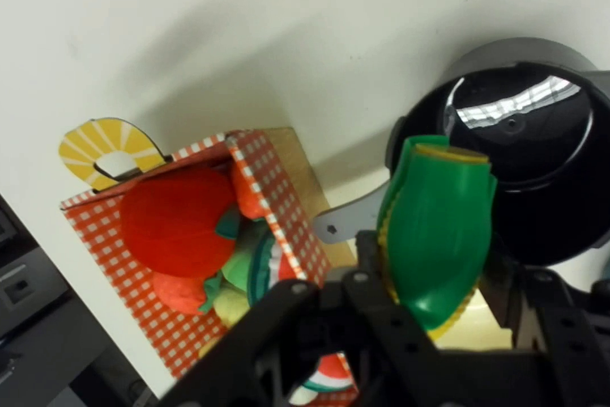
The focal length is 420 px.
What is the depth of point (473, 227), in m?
0.132
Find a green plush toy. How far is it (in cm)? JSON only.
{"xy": [441, 225], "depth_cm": 13.1}
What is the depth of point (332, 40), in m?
0.288
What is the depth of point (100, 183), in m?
0.282
